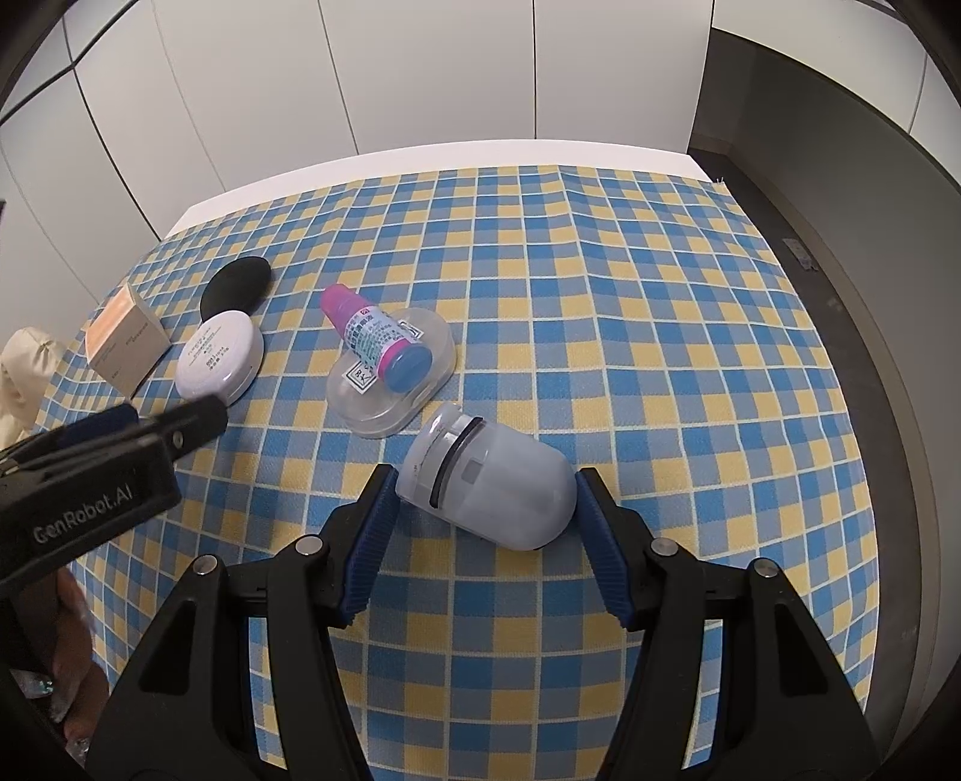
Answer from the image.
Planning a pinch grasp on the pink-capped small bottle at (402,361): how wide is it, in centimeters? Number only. 1.9
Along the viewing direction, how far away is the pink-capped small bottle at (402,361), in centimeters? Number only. 12.4
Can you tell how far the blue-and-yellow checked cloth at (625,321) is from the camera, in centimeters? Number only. 16.7
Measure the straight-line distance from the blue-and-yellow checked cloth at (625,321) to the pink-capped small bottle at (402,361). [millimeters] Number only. 106
